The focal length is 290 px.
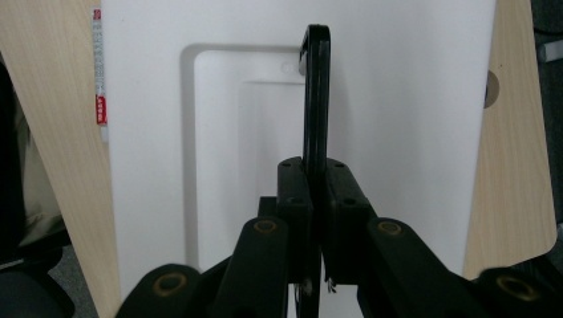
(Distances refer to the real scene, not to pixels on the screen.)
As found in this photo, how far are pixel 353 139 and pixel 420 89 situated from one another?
46 mm

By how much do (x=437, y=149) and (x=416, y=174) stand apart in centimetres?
1.9

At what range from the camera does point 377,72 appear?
0.521ft

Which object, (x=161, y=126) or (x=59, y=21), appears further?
(x=59, y=21)

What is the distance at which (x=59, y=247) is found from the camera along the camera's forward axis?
1.493 ft

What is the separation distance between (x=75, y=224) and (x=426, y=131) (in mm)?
344

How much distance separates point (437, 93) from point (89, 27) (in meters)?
0.324

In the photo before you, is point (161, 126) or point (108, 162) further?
point (108, 162)

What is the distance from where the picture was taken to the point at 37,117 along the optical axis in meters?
0.289

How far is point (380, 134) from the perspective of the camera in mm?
166

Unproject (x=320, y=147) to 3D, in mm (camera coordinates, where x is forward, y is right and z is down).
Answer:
(92, 13, -4)

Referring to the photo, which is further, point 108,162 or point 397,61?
point 108,162

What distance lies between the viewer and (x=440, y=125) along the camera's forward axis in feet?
0.544

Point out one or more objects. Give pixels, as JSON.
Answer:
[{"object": "tube", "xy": [100, 73]}]

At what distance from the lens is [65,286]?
89.2 centimetres

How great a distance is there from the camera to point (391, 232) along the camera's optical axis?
0.227 feet

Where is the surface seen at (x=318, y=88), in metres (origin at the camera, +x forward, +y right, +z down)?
(0.087, 0.011, -0.021)

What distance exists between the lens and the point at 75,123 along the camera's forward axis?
295mm
